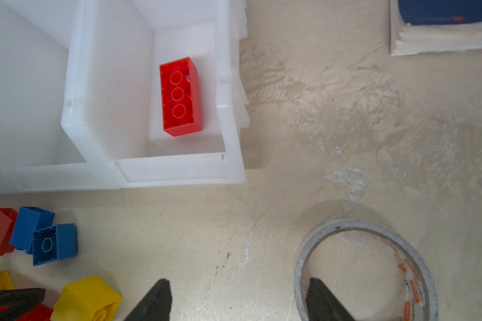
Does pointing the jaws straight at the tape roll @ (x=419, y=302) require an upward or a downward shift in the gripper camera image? down
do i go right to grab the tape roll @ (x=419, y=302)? yes
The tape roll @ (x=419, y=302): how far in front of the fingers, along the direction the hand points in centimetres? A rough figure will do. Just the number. 3
